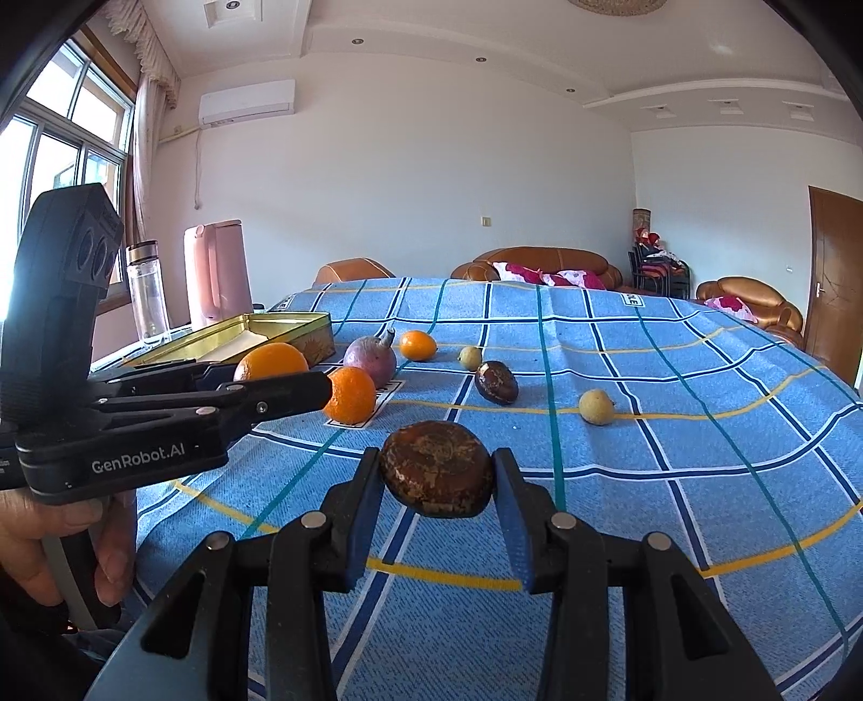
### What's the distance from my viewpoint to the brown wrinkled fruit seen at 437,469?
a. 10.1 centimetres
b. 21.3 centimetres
a.

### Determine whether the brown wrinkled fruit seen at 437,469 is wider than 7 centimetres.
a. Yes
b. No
b.

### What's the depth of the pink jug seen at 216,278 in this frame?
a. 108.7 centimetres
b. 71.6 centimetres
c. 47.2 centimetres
c.

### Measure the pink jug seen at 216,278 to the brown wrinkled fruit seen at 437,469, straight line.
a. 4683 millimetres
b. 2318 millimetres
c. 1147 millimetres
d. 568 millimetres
d.

